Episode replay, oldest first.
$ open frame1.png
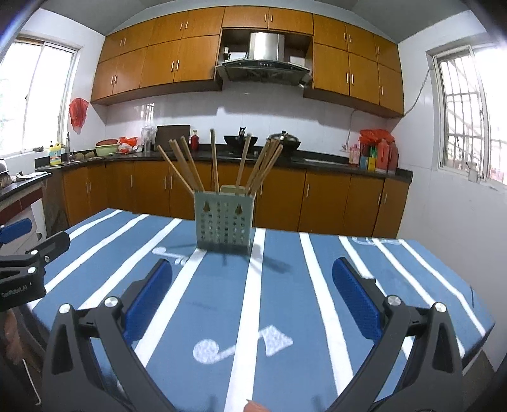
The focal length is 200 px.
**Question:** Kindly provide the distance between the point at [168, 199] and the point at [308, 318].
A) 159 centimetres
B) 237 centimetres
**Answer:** A) 159 centimetres

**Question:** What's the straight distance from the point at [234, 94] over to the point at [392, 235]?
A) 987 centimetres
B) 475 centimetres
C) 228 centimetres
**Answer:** C) 228 centimetres

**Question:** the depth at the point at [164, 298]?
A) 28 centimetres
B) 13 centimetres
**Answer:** A) 28 centimetres

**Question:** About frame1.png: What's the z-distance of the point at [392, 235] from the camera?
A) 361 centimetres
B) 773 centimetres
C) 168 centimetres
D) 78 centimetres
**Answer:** C) 168 centimetres

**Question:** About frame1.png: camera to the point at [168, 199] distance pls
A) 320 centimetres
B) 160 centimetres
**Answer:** B) 160 centimetres

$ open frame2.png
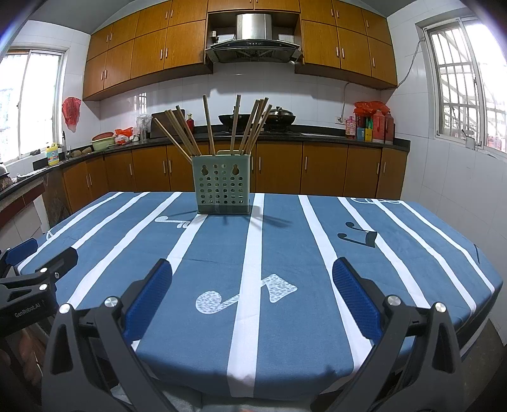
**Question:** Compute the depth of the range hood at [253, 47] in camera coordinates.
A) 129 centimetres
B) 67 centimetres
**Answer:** A) 129 centimetres

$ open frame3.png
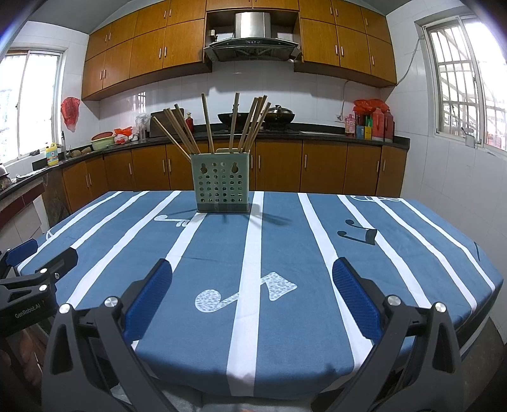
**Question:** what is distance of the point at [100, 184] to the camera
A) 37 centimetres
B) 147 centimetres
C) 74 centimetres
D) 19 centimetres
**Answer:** B) 147 centimetres

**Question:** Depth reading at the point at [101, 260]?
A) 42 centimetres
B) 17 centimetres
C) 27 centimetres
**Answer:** C) 27 centimetres

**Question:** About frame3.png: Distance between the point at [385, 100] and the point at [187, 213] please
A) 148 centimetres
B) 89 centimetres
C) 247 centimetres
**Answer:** C) 247 centimetres

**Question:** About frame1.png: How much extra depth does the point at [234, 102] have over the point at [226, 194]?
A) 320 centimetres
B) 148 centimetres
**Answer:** B) 148 centimetres

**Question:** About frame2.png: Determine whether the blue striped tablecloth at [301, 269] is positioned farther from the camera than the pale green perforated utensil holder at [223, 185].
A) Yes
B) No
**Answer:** B) No

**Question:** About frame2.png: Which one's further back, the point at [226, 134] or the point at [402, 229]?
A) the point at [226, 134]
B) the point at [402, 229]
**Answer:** A) the point at [226, 134]

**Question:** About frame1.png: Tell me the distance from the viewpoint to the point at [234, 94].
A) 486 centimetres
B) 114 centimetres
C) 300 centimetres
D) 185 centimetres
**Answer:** D) 185 centimetres

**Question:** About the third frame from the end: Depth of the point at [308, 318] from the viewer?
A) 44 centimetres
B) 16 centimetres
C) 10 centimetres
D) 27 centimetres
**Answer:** D) 27 centimetres

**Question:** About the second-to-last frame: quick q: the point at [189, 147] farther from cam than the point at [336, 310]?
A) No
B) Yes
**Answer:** B) Yes

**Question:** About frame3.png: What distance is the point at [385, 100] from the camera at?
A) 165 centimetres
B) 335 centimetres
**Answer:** A) 165 centimetres

